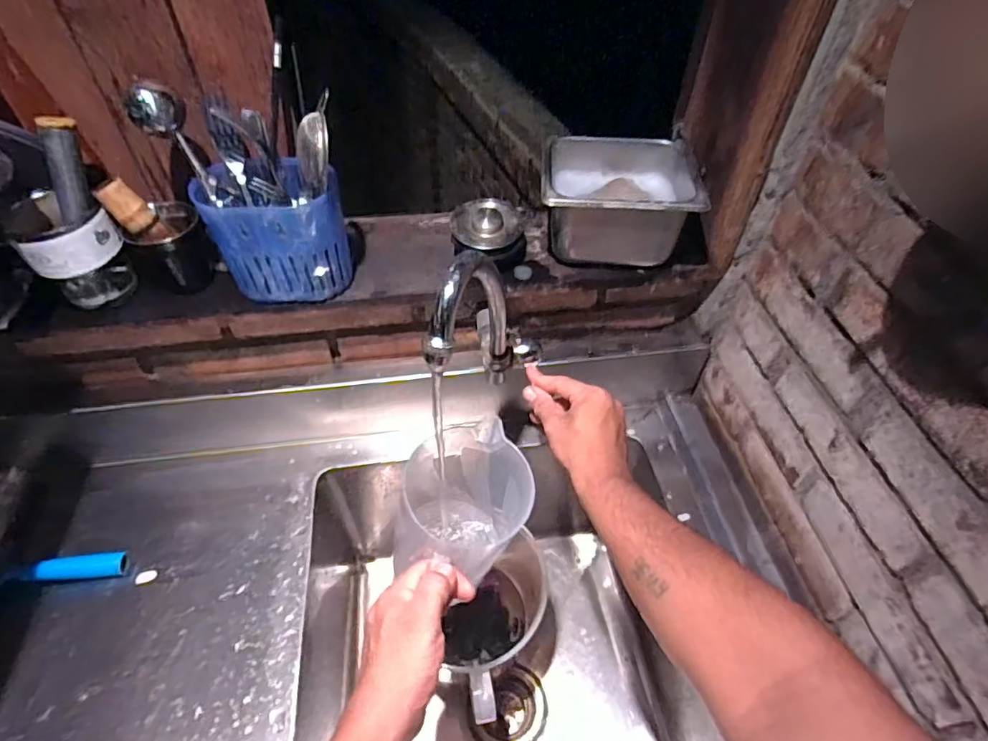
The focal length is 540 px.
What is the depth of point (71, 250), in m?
0.52
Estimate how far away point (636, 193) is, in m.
0.61
